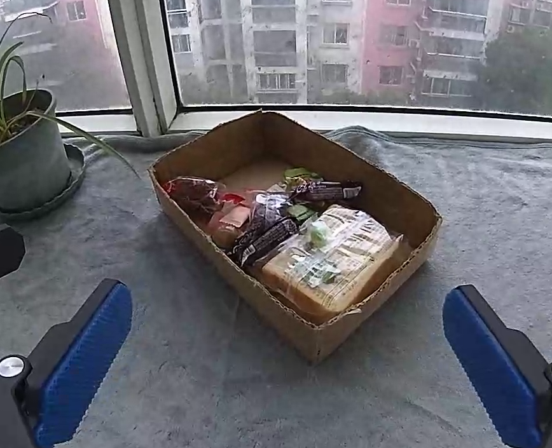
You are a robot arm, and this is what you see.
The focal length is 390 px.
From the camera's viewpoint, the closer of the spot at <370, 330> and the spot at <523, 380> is the spot at <523, 380>.
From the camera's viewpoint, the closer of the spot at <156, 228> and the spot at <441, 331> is the spot at <441, 331>.
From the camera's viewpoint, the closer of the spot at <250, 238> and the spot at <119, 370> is the spot at <119, 370>.
